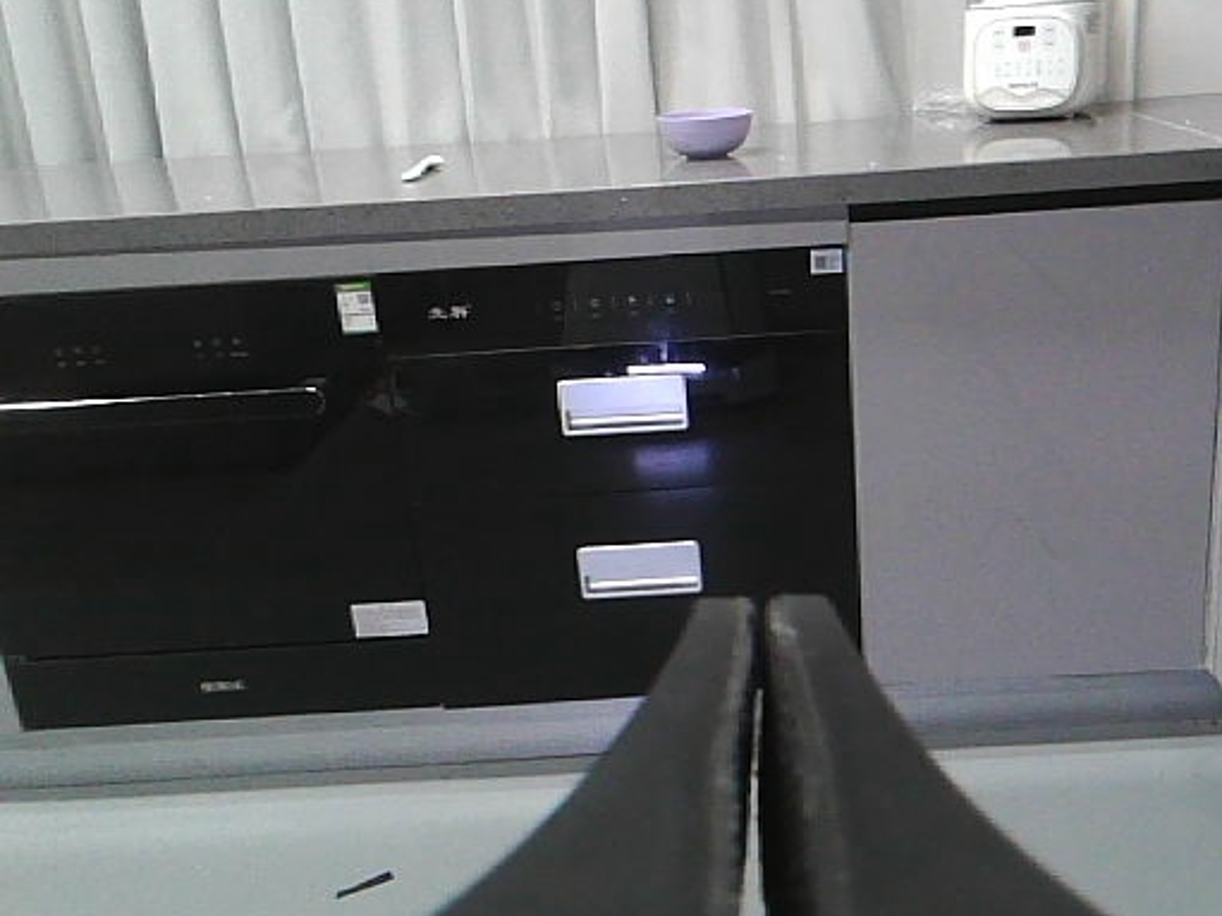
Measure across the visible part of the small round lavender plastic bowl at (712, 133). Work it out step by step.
Actual span ≈ 11.2 cm
Edges: (664, 136), (747, 131)
Span in pixels = √((747 - 664)² + (136 - 131)²) = 83 px
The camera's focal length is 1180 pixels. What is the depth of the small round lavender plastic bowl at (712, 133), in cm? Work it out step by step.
Depth = focal length × actual span / span in pixels = 1180 × 11.2 / 83 = 159.2 cm
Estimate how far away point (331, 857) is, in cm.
155.0
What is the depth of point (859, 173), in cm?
141.3
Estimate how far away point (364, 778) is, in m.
1.693
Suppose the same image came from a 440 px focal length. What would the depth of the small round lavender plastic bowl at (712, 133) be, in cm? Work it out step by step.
Depth = focal length × actual span / span in pixels = 440 × 11.2 / 83 = 59.4 cm
